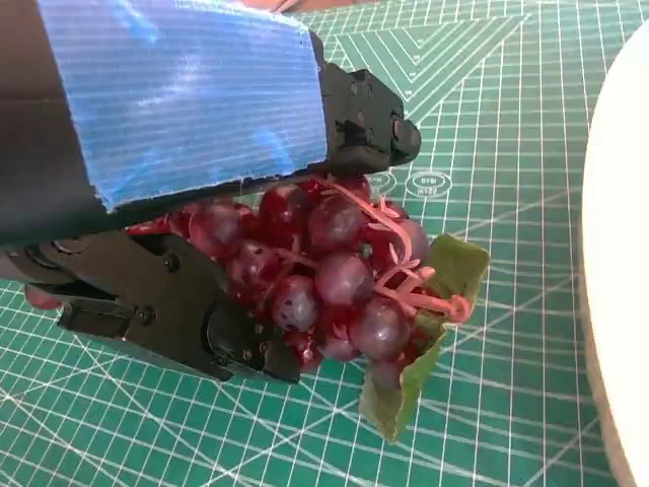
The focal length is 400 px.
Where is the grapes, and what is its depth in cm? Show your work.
Pixel: (325, 275)
Opposite edges: (318, 292), (366, 265)
Apparent size = √((366 − 318)² + (292 − 265)²) = 55 px
Real size ≈ 1.6 cm
Distance from the camera = focal length × real size ÷ apparent size = 400 × 1.6 ÷ 55 = 11.6 cm
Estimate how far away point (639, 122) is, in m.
0.118
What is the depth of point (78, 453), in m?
0.156
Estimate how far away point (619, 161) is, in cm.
10.8
